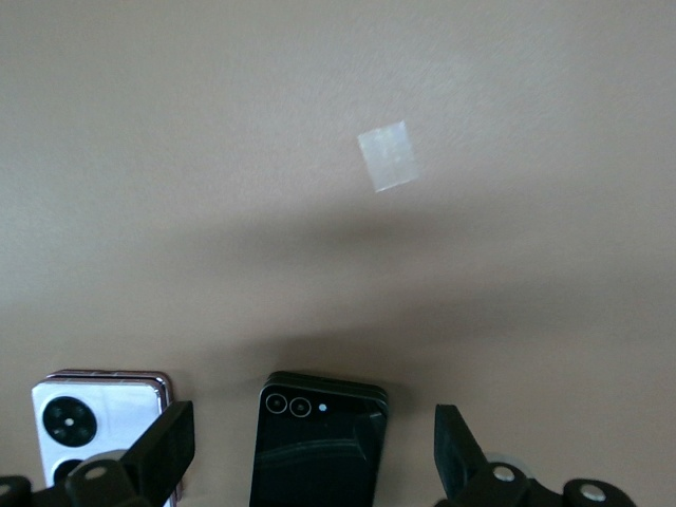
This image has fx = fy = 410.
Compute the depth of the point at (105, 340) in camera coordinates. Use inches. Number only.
9.3
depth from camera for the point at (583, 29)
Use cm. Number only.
19.0
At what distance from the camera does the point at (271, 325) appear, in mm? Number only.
229
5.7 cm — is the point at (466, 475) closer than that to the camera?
No.
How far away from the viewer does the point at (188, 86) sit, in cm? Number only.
20.6
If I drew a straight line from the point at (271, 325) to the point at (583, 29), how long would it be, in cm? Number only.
21.4
